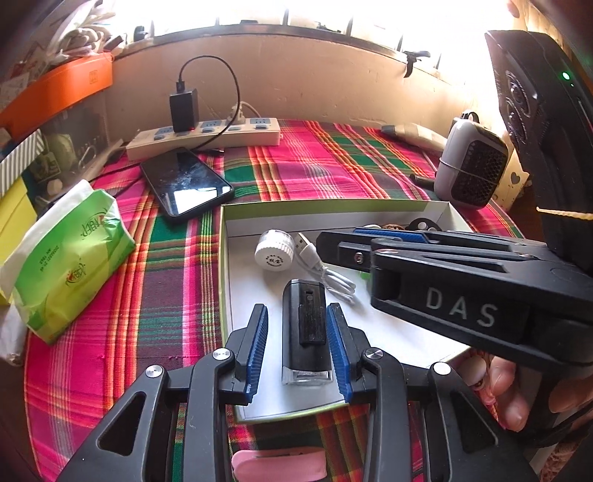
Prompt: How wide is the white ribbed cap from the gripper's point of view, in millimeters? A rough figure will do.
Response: 25 mm

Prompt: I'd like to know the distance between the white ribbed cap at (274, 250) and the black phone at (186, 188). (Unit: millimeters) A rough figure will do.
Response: 139 mm

